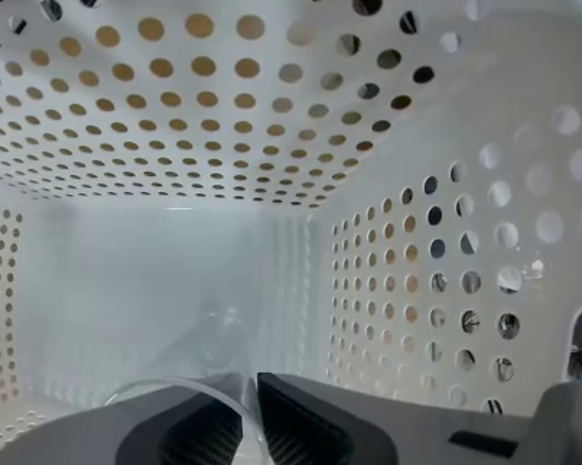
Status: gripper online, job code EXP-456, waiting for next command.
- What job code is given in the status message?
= EXP-456
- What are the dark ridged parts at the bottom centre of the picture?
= The gripper's finger pads
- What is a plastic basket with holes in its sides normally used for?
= Storing or carrying things
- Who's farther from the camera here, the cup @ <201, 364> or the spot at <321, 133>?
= cup @ <201, 364>
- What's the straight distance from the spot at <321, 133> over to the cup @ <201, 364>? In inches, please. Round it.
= 8
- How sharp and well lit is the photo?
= It is fairly well lit but a little soft, with some pale glare on the right side.
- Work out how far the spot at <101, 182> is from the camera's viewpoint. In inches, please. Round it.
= 5
